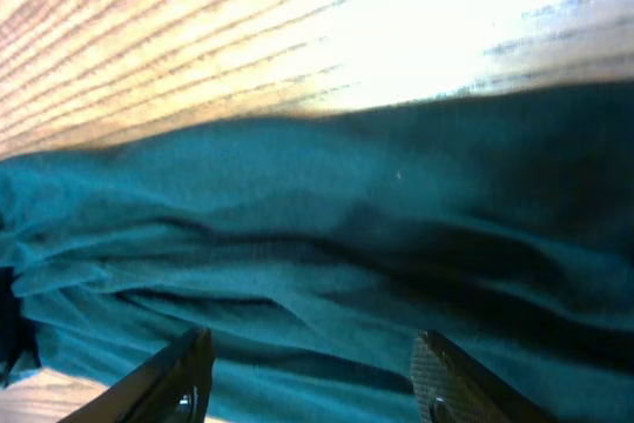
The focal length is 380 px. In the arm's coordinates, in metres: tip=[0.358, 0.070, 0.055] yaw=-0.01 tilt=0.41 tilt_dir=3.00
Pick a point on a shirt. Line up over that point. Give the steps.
Shirt: at (350, 235)
Going straight down, the gripper lands at: (375, 247)
Gap right in the picture ≈ -0.011 m
Gap up in the picture ≈ 0.003 m
Picture right, in the arm's axes = (cos(yaw), sin(yaw)) = (cos(-0.01), sin(-0.01)) = (1.000, -0.010)
Picture up, in the arm's axes = (-sin(yaw), cos(yaw)) = (0.010, 1.000)
Move = gap right * picture right + gap up * picture up = -0.011 * (1.000, -0.010) + 0.003 * (0.010, 1.000) = (-0.011, 0.003) m
Target = tip + move = (0.358, 0.070) + (-0.011, 0.003) = (0.347, 0.073) m
Distance to move = sqrt((-0.011)^2 + 0.003^2) = 0.011 m
Already lined up (within 0.02 m)? 0.011 < 0.02, so yes
